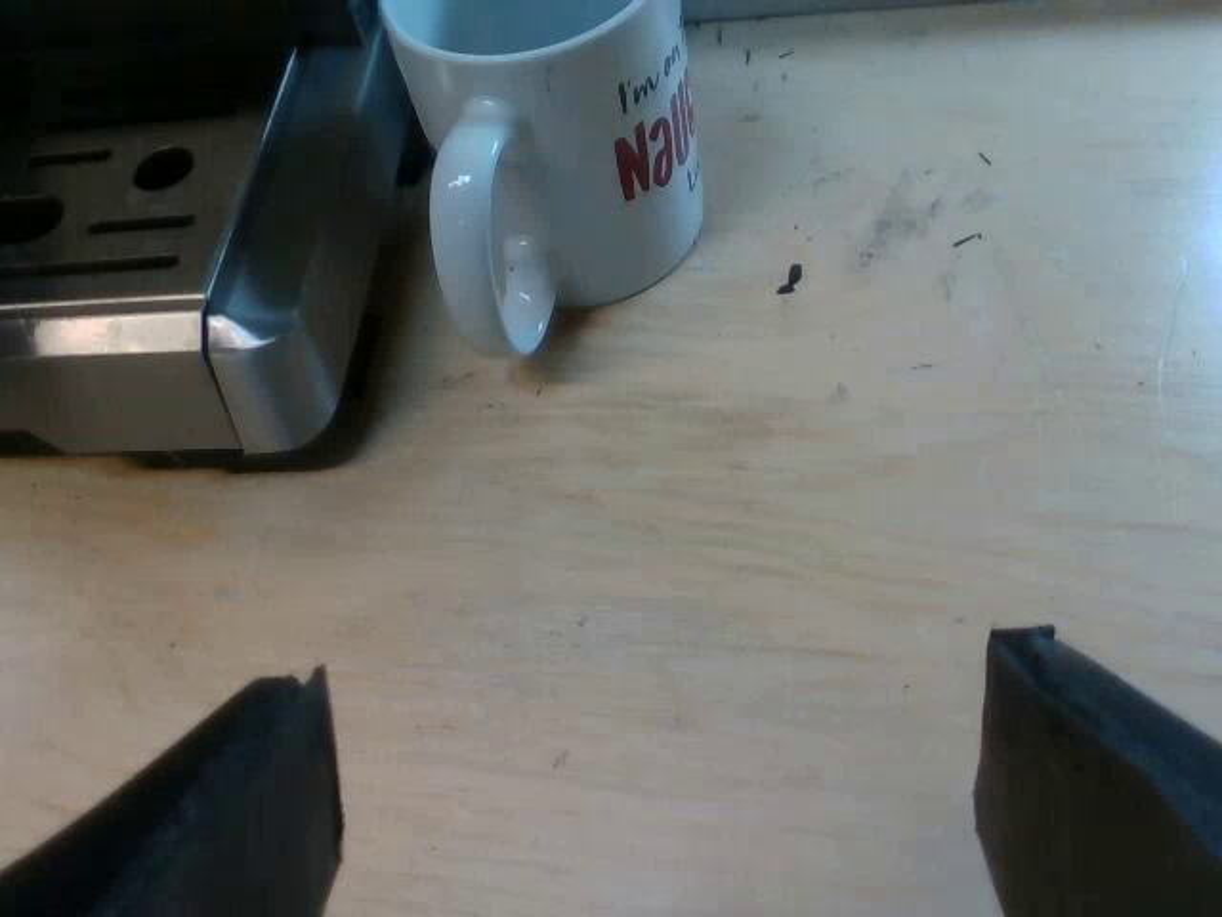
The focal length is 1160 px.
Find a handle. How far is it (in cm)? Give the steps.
Pixel: (503, 314)
Edges: (460, 118), (513, 353)
Apparent size = sqrt((513 - 460)^2 + (353 - 118)^2) = 241 px
Real size ≈ 6.3 cm
Distance from the camera = focal length * real size / apparent size = 1160 * 6.3 / 241 = 30.3 cm
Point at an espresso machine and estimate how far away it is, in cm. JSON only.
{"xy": [201, 153], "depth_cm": 34.9}
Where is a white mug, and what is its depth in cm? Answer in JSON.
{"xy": [554, 104], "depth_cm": 30.2}
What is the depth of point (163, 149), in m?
0.35
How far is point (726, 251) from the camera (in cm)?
37.6
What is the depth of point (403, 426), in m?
0.35
